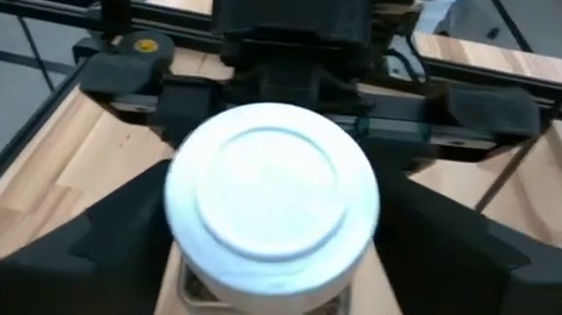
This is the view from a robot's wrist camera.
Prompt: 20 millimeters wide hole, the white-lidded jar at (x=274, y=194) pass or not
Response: No.

